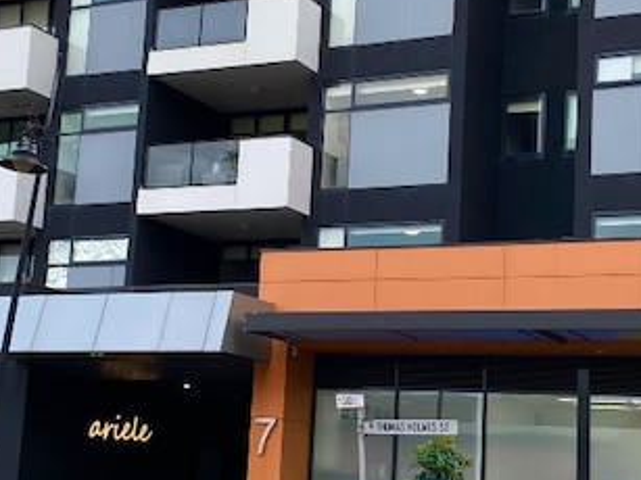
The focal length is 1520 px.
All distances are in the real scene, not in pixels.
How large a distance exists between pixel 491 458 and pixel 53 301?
344 inches

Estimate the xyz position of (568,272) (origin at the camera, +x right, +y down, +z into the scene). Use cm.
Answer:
(367, 47, 2255)

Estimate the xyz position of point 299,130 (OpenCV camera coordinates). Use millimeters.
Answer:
(-462, -2425, 33505)

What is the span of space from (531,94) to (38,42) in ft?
36.9

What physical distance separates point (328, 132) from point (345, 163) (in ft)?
2.67

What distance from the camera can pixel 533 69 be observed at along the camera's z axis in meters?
30.1

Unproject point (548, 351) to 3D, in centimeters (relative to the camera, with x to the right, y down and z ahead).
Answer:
(344, 168, 2318)

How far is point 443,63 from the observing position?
29.3 metres

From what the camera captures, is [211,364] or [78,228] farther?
[78,228]

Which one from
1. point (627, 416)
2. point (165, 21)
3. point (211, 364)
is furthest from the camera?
point (165, 21)

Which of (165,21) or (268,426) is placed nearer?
(268,426)

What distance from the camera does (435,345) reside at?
23723 millimetres

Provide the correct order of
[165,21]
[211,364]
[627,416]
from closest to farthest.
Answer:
1. [627,416]
2. [211,364]
3. [165,21]

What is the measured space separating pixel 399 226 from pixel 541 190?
287 cm

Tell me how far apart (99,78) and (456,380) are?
1330 cm

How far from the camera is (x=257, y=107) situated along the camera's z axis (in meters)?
33.9

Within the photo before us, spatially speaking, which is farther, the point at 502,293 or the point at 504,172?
the point at 504,172

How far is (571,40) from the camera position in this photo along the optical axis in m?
29.8

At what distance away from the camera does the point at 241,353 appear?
24776mm

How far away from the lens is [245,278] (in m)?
33.1

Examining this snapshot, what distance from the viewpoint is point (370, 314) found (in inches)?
906

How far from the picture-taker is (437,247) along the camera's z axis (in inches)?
929

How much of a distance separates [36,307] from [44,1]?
1137 cm
